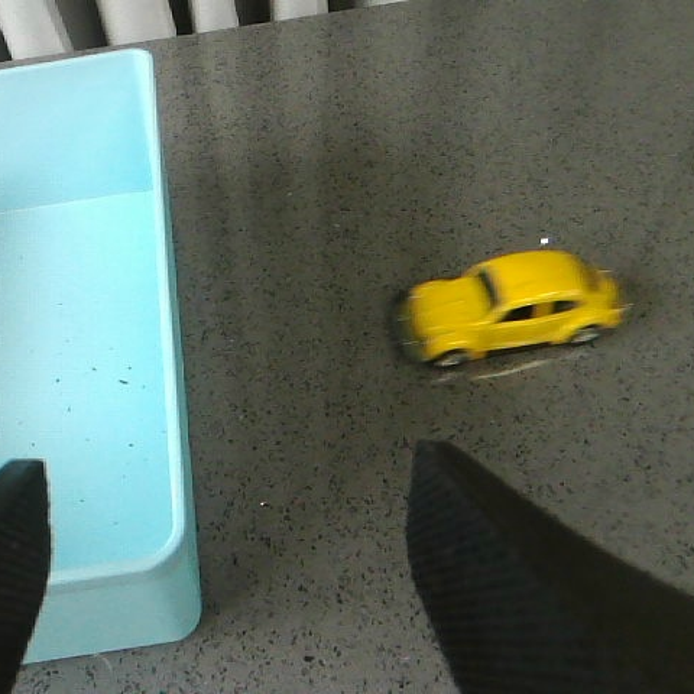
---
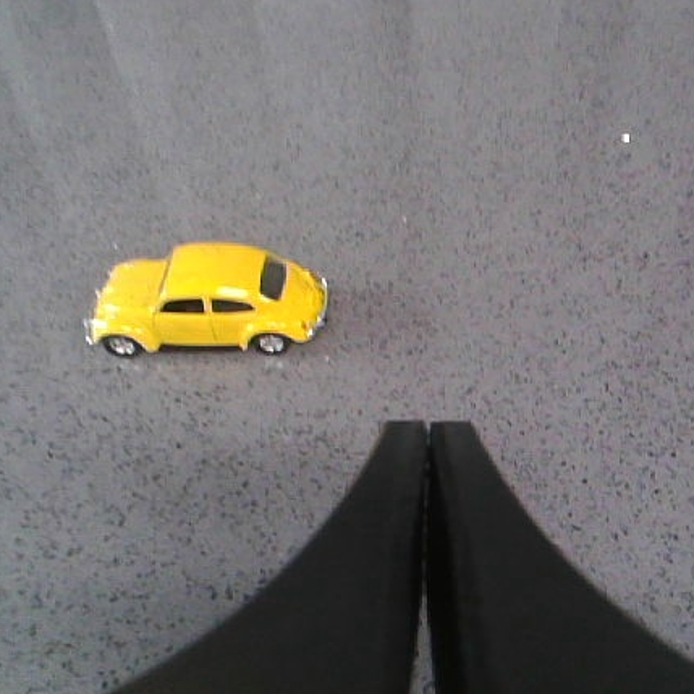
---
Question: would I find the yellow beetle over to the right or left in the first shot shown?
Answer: right

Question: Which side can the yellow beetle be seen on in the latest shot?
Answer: left

